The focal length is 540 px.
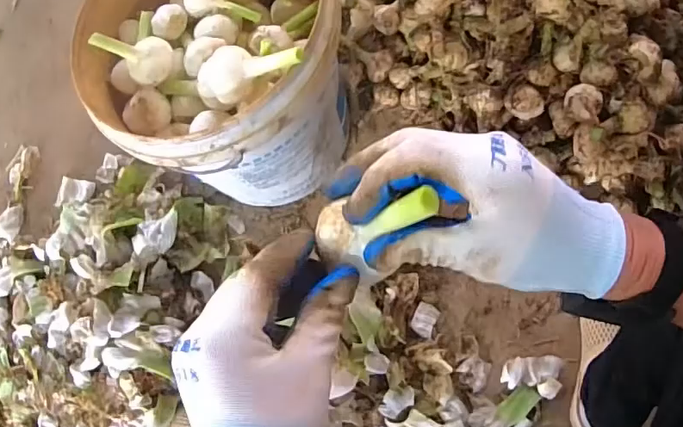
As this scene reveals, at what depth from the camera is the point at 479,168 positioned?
0.250m

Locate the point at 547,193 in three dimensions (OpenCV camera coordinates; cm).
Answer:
(10.4, -0.9, 25.7)

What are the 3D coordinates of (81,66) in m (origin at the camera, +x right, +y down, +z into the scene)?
(-0.313, -0.169, 0.564)

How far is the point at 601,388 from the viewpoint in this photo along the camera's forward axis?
611 millimetres

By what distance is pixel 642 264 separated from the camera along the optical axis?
0.265m

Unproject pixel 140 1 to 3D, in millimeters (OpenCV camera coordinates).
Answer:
(-270, -275, 629)

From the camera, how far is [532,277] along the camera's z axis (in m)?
0.272

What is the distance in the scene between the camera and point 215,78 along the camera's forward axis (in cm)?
53.2

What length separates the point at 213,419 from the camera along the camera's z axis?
0.249 meters

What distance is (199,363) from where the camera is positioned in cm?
24.7

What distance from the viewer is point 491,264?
270 millimetres

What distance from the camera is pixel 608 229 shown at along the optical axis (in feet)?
0.885
